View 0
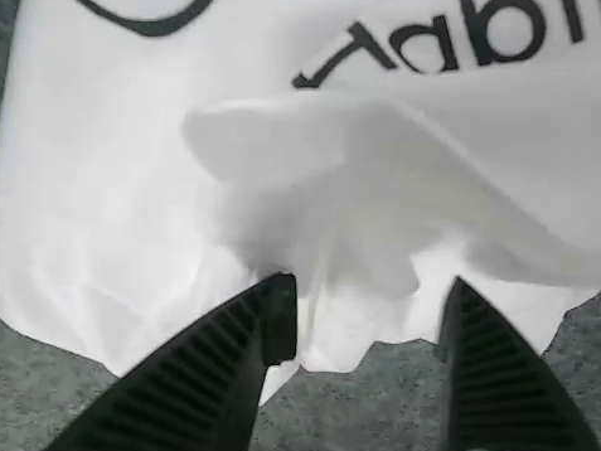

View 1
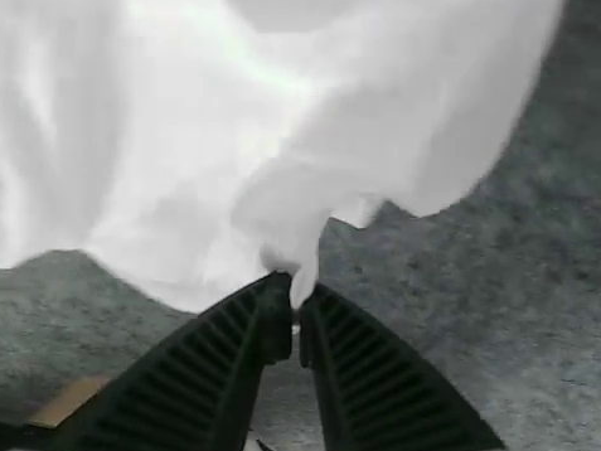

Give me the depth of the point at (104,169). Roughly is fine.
Approximately 154 millimetres
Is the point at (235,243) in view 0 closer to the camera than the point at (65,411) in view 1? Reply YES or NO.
YES
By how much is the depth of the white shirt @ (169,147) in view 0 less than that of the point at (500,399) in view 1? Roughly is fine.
90 millimetres
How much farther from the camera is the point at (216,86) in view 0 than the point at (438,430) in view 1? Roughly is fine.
51 millimetres
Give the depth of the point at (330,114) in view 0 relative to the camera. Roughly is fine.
Approximately 136 millimetres
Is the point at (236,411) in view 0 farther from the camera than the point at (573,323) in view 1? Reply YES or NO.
NO
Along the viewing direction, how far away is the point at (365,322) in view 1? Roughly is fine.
Approximately 114 millimetres
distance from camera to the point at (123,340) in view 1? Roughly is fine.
Approximately 242 millimetres
